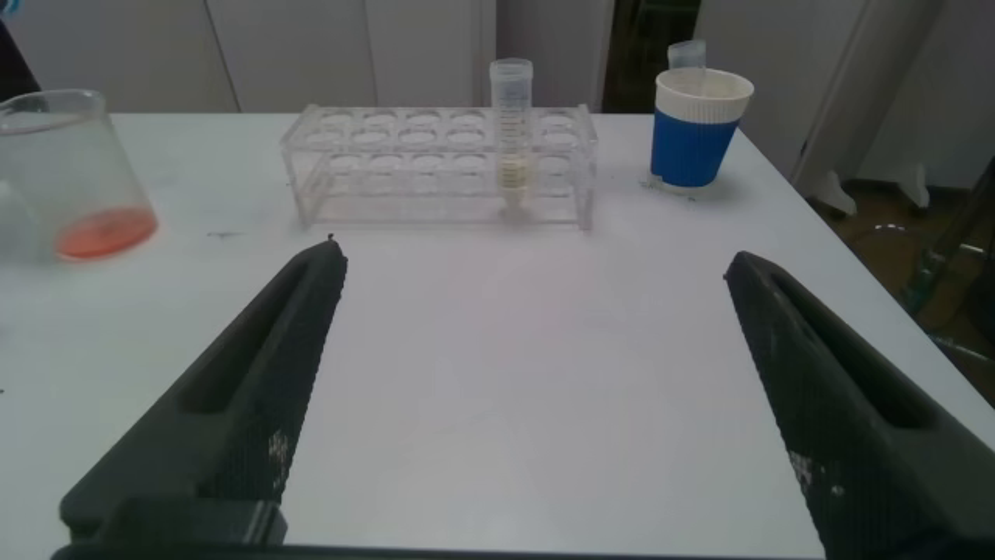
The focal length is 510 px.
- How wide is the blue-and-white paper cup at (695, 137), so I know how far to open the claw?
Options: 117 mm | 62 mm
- 62 mm
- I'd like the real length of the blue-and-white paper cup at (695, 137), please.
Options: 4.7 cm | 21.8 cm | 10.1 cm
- 10.1 cm
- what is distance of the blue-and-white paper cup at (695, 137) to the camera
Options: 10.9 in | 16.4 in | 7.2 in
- 16.4 in
